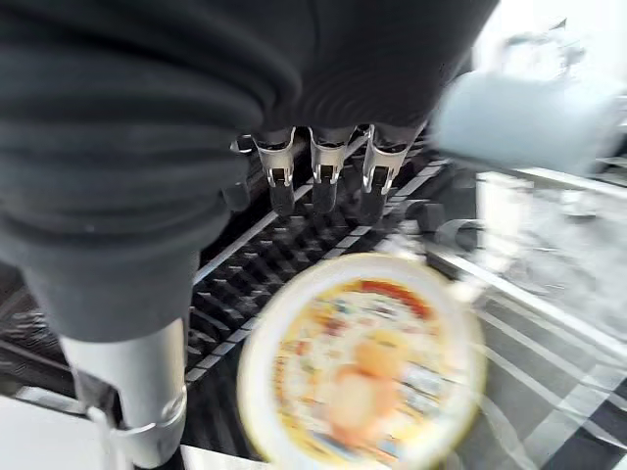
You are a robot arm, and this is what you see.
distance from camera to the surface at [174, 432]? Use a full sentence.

Looking through the camera, the surface at [174, 432] is about 9.6 centimeters away.

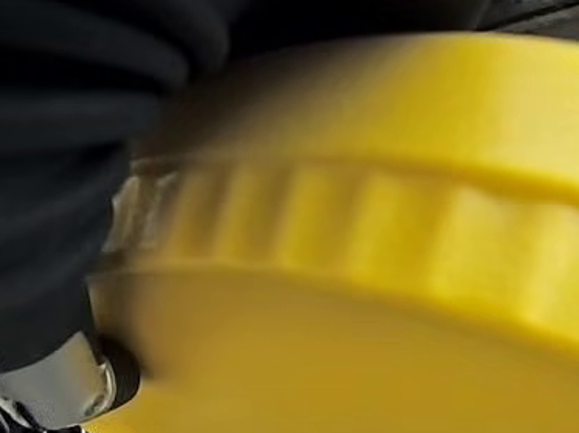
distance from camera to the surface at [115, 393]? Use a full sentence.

Looking through the camera, the surface at [115, 393] is about 12.1 centimeters away.

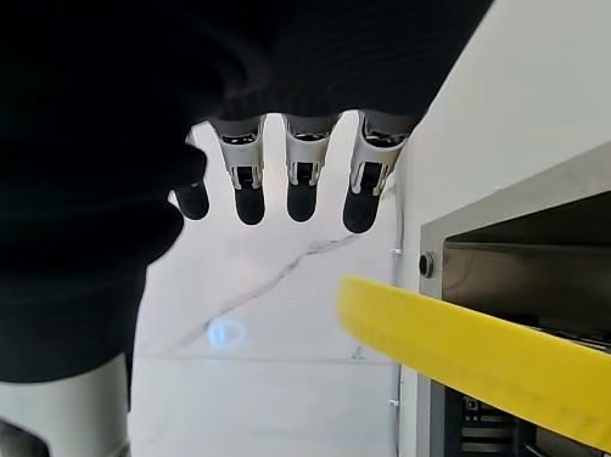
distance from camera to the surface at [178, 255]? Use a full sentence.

Looking through the camera, the surface at [178, 255] is about 55.0 centimeters away.

